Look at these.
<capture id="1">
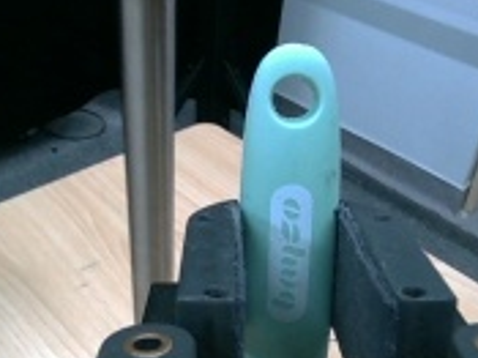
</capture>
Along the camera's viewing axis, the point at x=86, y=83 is 1.86 meters out.
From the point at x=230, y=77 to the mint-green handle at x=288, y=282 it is 1.63 meters.
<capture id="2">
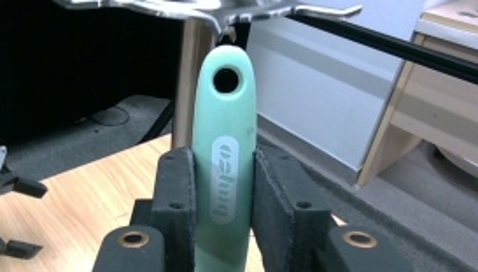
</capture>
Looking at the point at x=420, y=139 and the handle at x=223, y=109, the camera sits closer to the handle at x=223, y=109.
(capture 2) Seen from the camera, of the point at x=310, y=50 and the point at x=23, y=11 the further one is the point at x=310, y=50.
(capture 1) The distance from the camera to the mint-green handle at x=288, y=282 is 0.10 meters.
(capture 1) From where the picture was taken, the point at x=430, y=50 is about 1.58 meters away.
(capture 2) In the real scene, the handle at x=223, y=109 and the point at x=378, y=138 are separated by 1.63 meters, point to point.
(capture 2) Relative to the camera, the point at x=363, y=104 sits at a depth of 1.60 meters.
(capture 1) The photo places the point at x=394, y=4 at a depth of 1.61 meters.
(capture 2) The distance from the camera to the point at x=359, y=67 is 1.56 meters.
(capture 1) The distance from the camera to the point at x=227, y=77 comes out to 1.72 meters.
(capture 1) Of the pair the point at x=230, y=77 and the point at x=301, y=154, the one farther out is the point at x=230, y=77.
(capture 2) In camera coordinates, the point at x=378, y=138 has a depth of 1.62 meters.
